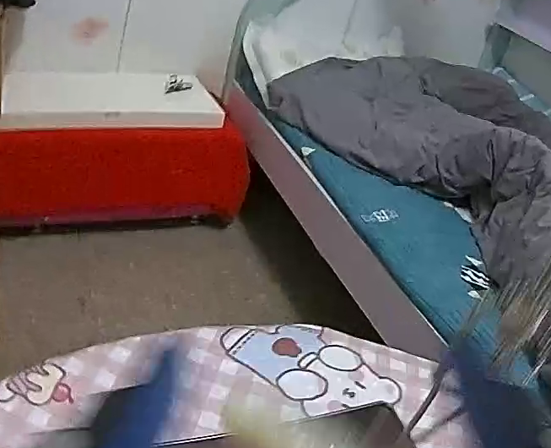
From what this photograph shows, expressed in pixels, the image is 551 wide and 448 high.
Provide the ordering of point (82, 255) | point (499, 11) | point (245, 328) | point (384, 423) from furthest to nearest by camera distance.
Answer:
point (499, 11) → point (82, 255) → point (245, 328) → point (384, 423)

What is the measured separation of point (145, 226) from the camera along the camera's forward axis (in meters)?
1.589

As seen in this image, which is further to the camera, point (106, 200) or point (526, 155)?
point (106, 200)

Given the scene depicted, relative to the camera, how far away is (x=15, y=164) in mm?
1216

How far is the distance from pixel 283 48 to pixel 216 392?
57.02 inches

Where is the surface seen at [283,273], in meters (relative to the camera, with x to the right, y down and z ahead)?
(0.025, 0.148, 1.572)

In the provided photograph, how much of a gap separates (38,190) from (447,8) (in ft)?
5.402

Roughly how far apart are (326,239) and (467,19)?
1335 millimetres

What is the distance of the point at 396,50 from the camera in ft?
6.227

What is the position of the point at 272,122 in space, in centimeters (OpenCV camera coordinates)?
(-0.9, -28.8, 146.5)

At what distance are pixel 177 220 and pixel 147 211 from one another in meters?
0.170

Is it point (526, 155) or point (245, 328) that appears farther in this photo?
point (526, 155)

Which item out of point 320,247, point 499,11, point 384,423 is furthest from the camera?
point 499,11

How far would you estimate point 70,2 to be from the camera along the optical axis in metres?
1.364

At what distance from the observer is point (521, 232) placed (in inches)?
38.08

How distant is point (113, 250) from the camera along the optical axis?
1.462 m

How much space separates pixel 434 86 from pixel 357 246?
721 mm

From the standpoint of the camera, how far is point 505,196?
112.6 cm

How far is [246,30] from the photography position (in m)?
1.604

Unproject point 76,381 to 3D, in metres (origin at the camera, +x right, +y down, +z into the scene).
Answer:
(-0.131, 0.102, 0.312)

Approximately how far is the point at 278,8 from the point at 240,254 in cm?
81.4

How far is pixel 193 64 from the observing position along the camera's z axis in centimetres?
165.7

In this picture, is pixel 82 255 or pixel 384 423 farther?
pixel 82 255
